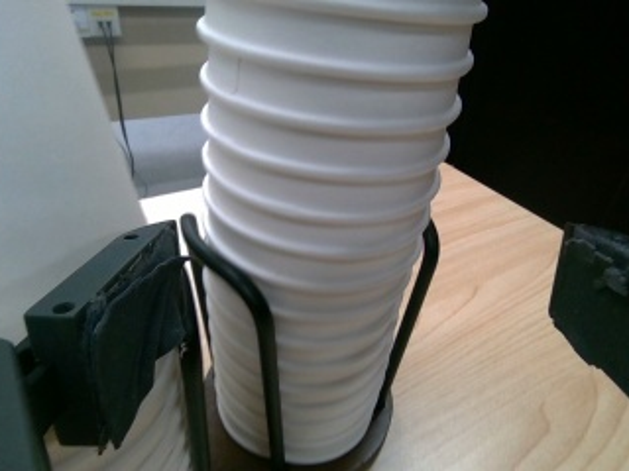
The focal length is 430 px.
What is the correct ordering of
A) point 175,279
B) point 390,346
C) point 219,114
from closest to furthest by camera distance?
point 175,279
point 219,114
point 390,346

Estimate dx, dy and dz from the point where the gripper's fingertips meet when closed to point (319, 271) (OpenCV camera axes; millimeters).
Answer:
(-10, 4, 26)

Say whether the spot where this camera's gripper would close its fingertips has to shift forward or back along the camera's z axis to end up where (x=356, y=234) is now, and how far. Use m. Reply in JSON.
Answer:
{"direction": "forward", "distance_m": 0.020}

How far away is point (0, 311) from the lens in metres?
0.072

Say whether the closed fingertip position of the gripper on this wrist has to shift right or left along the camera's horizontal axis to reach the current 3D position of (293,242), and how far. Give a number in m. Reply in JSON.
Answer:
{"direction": "left", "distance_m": 0.019}

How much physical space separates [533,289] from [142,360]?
342 mm

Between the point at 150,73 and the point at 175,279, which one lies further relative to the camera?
the point at 150,73

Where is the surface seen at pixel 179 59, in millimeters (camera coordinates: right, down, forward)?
(-450, -589, 1435)

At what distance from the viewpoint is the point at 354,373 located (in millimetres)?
180

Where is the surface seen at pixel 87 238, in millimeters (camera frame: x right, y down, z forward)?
(-45, 1, 86)

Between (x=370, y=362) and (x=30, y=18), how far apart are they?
6.33 inches

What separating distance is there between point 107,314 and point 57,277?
0.059 feet

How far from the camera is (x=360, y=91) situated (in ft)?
0.357

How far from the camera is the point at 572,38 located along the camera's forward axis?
3.304 ft

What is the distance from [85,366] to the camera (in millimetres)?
65

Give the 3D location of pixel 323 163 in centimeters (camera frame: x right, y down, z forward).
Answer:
(0.3, -2.0, 11.9)

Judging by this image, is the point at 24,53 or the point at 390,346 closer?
the point at 24,53

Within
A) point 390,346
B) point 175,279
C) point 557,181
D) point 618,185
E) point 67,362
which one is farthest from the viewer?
point 557,181

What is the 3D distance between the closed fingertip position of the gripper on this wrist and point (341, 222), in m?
0.019

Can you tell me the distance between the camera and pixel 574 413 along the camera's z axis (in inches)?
9.95

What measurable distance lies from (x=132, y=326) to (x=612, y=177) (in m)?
1.219

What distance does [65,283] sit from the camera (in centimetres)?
7.1

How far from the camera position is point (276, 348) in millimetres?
160

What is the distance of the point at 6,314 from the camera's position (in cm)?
7.3

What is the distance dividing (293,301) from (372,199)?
0.150 feet

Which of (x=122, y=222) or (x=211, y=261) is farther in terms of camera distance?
(x=211, y=261)

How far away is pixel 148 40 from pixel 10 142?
1.489 m
